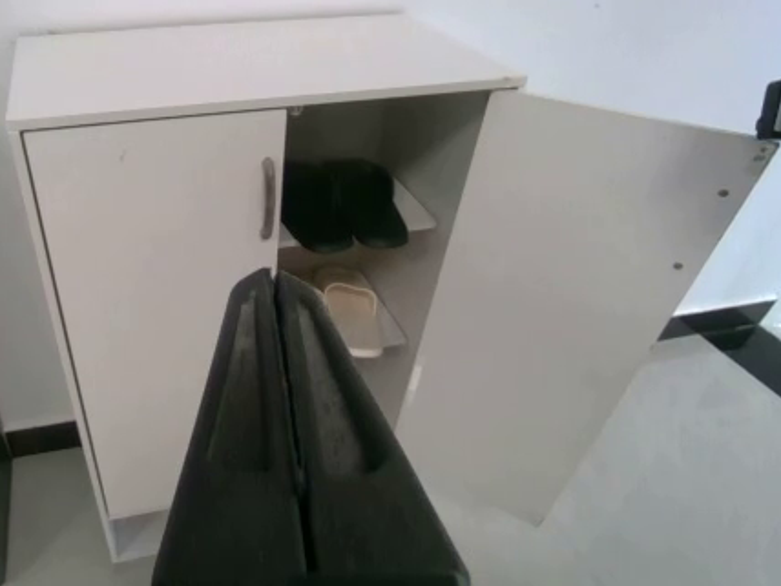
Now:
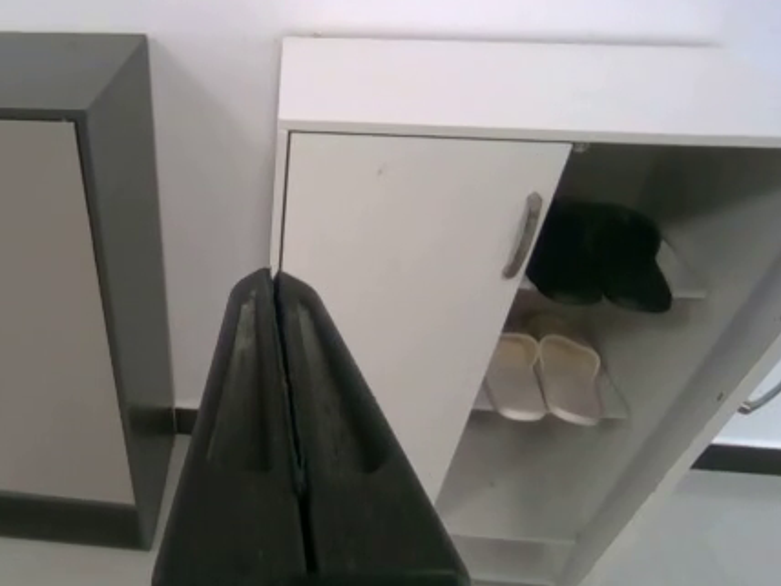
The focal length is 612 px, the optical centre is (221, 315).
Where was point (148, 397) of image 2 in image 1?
out of view
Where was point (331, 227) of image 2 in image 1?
[89, 220]
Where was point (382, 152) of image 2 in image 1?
[117, 139]
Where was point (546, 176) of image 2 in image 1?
[273, 141]
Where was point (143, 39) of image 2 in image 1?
out of view
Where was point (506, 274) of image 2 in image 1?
[263, 236]
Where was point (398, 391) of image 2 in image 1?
[201, 365]
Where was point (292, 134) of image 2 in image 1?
[24, 134]
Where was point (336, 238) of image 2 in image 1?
[98, 229]
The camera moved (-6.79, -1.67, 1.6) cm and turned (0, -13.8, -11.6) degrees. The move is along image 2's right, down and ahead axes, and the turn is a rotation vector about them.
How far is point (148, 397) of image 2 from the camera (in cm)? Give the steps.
Same point in image 1: out of view, so can't triangulate
Depth: about 91.2 cm
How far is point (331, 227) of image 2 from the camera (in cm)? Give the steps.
Same point in image 1: (89, 220)
Lens distortion: small
Corrected for the turn = (89, 220) rotated by (0, 13.8, 11.6) degrees = (259, 212)
Parallax in x = 259 - 331 = -72 px
Pixels from centre = 259 - 221 = 38 px
Depth = (focal length * move right - pixels from centre * move ahead) / parallax = (612 * (-6.79) - 38 * 1.6) / (-72) = (-4155.48 - 60.8) / (-72) = -4216.28 / (-72) = 58.6 cm
